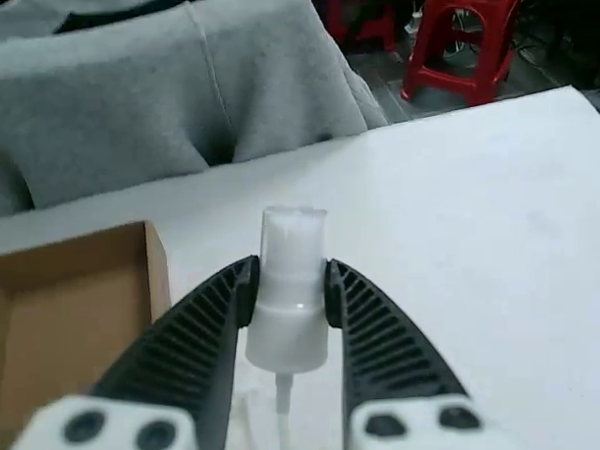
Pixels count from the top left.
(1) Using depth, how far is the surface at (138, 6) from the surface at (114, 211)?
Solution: 23.6cm.
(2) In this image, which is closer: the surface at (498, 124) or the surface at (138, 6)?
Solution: The surface at (138, 6).
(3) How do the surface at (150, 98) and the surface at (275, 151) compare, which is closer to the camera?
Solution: The surface at (150, 98).
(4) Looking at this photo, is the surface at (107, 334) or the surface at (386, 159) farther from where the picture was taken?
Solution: The surface at (386, 159).
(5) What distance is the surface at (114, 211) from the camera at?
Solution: 54.8cm.
